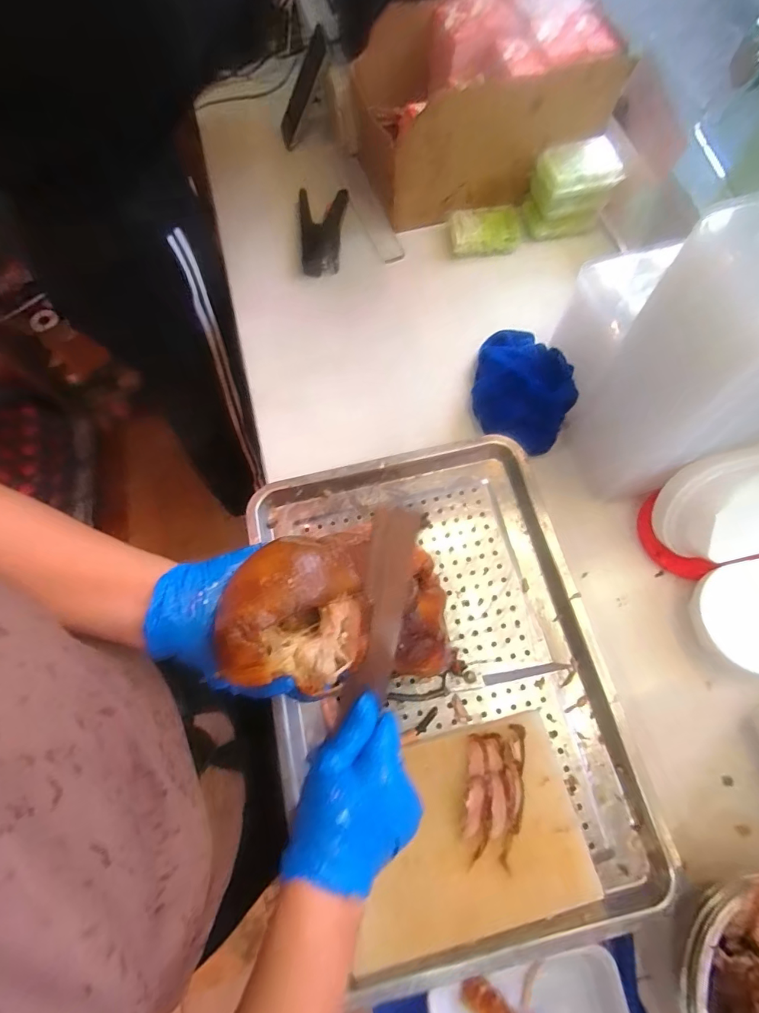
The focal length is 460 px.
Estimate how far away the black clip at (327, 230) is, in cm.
74.6
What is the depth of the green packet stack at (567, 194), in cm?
69.0
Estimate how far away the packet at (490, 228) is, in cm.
72.3
